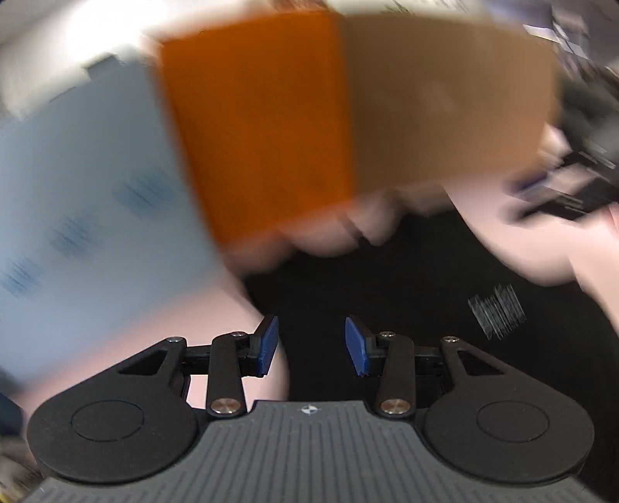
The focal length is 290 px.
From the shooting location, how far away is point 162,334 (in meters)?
0.297

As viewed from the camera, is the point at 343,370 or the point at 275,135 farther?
the point at 275,135

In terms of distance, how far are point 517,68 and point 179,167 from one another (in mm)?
492

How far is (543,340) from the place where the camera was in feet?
0.699

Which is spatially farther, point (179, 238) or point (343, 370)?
point (179, 238)

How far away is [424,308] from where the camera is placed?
274 millimetres

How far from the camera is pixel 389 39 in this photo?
0.265m

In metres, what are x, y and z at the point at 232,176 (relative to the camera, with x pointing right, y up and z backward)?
(-0.091, 0.095, -0.331)

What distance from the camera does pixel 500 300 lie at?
0.261 metres

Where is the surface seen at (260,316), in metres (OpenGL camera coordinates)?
(-0.052, -0.065, -0.303)

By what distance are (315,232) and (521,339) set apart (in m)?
0.287

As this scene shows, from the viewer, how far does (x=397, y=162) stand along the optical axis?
386 mm

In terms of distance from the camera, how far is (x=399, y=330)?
0.260m

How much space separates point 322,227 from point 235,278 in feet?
0.446

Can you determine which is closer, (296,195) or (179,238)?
(179,238)

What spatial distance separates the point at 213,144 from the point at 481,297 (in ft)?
1.115

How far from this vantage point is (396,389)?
0.067m

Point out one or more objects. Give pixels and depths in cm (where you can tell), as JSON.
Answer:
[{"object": "worktop", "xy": [595, 247]}, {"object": "black garment", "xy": [387, 294], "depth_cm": 29.2}]
